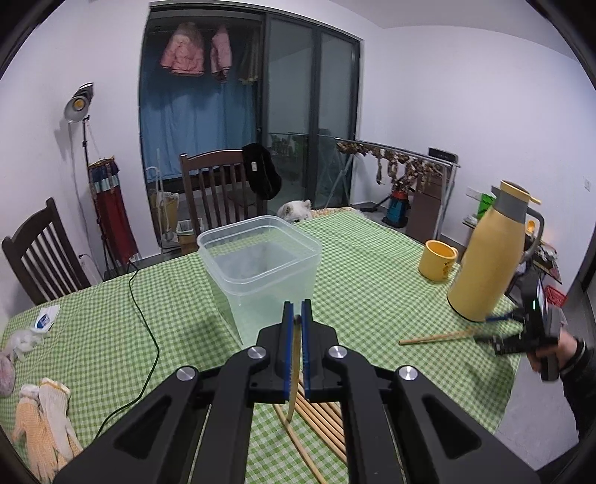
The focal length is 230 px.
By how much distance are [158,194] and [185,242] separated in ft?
2.935

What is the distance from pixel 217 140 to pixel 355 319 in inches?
122.63

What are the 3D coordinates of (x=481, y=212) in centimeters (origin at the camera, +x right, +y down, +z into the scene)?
(189.8, -39.9, 173.7)

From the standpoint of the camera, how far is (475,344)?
34.2 cm

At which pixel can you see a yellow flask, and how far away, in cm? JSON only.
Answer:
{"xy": [487, 261], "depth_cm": 34.4}

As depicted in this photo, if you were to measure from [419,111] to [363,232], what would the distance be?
7.570 ft

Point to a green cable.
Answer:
[146,324]

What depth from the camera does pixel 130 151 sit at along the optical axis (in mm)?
1250

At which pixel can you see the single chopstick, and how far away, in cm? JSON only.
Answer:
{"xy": [435, 338], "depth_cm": 37.3}

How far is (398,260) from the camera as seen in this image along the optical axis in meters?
0.615

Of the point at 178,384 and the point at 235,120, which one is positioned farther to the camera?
the point at 235,120

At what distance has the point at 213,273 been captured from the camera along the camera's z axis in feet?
0.921

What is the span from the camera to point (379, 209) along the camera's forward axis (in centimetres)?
297.4

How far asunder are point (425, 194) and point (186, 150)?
296.3cm

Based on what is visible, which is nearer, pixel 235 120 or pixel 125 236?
pixel 125 236

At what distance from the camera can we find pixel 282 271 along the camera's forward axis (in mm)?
280

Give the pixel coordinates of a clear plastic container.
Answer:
(260, 253)

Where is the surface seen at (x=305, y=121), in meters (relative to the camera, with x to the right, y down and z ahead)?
(0.101, -1.373, 2.156)

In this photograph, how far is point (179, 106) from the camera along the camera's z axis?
221.6cm

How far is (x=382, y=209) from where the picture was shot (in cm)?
294.8

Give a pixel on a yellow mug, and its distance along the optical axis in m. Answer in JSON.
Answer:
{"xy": [437, 260], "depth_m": 0.506}

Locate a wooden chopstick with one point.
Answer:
(295,372)
